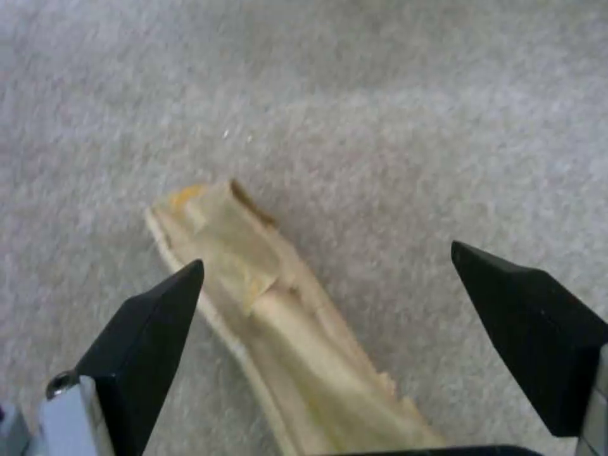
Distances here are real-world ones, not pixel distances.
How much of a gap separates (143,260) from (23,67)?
161 mm

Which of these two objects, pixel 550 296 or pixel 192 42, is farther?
pixel 192 42

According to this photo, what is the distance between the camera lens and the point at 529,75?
0.28 meters

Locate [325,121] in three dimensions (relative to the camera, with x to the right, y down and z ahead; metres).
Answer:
(0.017, -0.060, 0.240)

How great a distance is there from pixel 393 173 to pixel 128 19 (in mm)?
239

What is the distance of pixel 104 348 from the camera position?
79 millimetres

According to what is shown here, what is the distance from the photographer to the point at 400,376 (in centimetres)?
17.7

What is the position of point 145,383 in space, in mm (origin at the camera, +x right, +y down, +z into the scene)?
(-43, 32, 83)

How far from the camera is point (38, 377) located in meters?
0.16

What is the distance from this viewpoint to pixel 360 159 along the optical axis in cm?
23.0

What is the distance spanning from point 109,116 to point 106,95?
0.66 inches

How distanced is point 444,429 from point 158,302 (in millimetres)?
157

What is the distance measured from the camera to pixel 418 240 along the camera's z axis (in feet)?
0.69

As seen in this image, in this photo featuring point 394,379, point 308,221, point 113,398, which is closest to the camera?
point 113,398

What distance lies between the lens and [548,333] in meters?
0.08

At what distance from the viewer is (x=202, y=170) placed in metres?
0.21

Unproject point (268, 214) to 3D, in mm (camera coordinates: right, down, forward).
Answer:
(-23, -5, 203)

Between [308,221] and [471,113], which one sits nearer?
[308,221]

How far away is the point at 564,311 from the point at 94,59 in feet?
1.00

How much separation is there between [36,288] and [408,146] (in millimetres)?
252

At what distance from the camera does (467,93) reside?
0.875 ft

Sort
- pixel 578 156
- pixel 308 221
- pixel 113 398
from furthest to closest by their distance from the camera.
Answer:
pixel 578 156
pixel 308 221
pixel 113 398

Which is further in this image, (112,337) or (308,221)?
(308,221)
